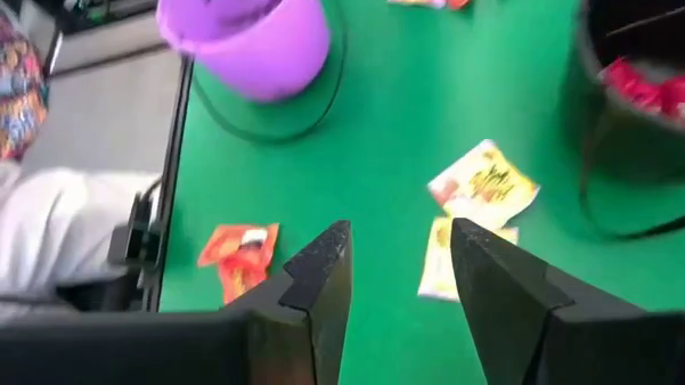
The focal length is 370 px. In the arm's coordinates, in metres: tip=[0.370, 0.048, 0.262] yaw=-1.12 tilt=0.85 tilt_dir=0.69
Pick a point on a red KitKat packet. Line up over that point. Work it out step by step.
Red KitKat packet: pixel (682, 89)
Spot straight below the gripper: (450, 319)
Offset right in the picture ≈ 0.234 m
Offset up in the picture ≈ 0.194 m
Picture right, in the arm's axes = (cos(yaw), sin(yaw)) = (cos(-1.12), sin(-1.12)) = (0.436, -0.900)
Picture up, in the arm's axes = (-sin(yaw), cos(yaw)) = (0.900, 0.436)
Move = offset right * picture right + offset up * picture up = 0.234 * (0.436, -0.900) + 0.194 * (0.900, 0.436) = (0.277, -0.126) m
New position = tip + move = (0.370, 0.048) + (0.277, -0.126) = (0.647, -0.078) m
Distance to move = sqrt(0.277^2 + (-0.126)^2) = 0.304 m
Lined up before the move (within 0.02 m)? 0.304 >= 0.02, so no
